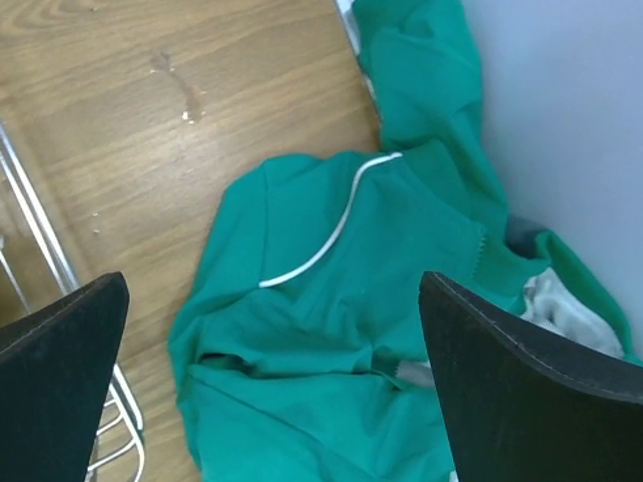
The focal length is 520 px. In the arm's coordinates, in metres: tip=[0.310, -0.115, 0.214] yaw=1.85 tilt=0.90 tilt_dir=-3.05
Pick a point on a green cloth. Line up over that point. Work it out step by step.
Green cloth: at (307, 438)
Where the gripper would land: (218, 252)
Error right in the image: about 0.042 m
Error up in the image: about -0.098 m
Image right, in the arm's axes = (cos(yaw), sin(yaw)) = (cos(1.85), sin(1.85)) = (-0.276, 0.961)
Image up, in the arm's axes = (-sin(yaw), cos(yaw)) = (-0.961, -0.276)
Move = error right * image right + error up * image up = 0.042 * (-0.276, 0.961) + (-0.098) * (-0.961, -0.276) = (0.083, 0.067) m
New position = tip + move = (0.310, -0.115) + (0.083, 0.067) = (0.393, -0.048) m
Length of the move = sqrt(0.083^2 + 0.067^2) = 0.107 m
Lined up to begin with (within 0.02 m)? 0.107 >= 0.02, so no
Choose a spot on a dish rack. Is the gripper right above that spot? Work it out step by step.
Dish rack: at (118, 449)
Where the gripper would land: (218, 252)
Error right in the image: about -0.064 m
Error up in the image: about -0.129 m
Image right, in the arm's axes = (cos(yaw), sin(yaw)) = (cos(1.85), sin(1.85)) = (-0.276, 0.961)
Image up, in the arm's axes = (-sin(yaw), cos(yaw)) = (-0.961, -0.276)
Move = error right * image right + error up * image up = -0.064 * (-0.276, 0.961) + (-0.129) * (-0.961, -0.276) = (0.142, -0.026) m
New position = tip + move = (0.310, -0.115) + (0.142, -0.026) = (0.452, -0.141) m
Length of the move = sqrt(0.142^2 + (-0.026)^2) = 0.144 m
Lined up (within 0.02 m)? 0.144 >= 0.02, so no
